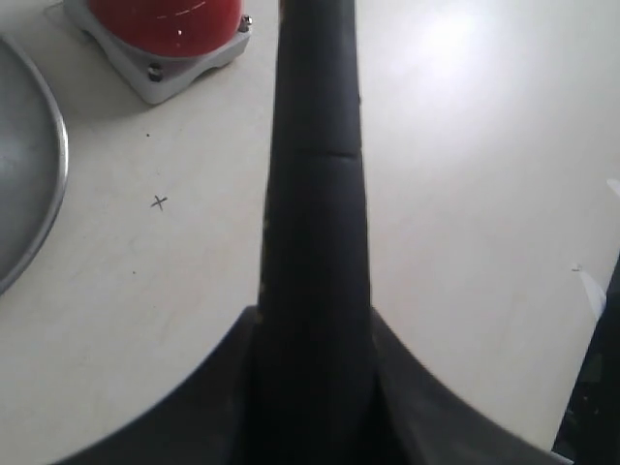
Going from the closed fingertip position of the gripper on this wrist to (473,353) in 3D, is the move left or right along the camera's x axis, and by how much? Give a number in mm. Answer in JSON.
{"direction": "right", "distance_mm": 114}

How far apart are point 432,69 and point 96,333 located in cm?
32.9

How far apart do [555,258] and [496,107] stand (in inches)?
5.53

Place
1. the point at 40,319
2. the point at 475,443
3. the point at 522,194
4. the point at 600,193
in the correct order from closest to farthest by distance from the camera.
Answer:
the point at 475,443 → the point at 40,319 → the point at 522,194 → the point at 600,193

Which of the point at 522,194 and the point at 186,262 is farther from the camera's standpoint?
the point at 522,194

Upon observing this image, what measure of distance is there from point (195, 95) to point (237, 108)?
1.13 inches

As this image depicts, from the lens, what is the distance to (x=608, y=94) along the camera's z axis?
0.51 metres

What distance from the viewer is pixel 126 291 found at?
25.7 cm

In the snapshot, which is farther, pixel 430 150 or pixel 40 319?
pixel 430 150

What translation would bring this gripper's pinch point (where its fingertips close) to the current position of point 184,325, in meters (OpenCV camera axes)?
(-0.070, 0.031, 0.144)

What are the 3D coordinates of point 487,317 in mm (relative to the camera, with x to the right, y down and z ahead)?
(131, 78, 351)

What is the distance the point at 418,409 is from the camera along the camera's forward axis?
2.77 inches

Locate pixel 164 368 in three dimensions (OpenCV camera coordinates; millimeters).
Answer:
(-76, 83, 252)

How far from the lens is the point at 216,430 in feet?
0.21

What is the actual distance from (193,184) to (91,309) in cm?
9.0

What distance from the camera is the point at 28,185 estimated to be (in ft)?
0.81

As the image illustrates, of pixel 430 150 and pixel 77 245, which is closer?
pixel 77 245

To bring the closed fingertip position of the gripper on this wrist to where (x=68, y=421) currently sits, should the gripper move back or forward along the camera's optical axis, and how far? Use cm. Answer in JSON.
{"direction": "forward", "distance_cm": 10.9}

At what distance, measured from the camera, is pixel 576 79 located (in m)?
0.49

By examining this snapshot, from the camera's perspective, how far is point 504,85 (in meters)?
0.44

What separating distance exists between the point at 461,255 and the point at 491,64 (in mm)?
198

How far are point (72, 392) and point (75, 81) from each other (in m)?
0.17

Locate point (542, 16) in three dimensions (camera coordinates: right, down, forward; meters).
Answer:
(0.245, -0.204, 0.505)

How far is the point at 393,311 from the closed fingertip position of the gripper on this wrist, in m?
0.21

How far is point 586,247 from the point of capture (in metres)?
0.42

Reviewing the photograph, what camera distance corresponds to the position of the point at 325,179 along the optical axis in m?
0.09

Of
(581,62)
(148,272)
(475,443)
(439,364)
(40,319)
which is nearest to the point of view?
(475,443)
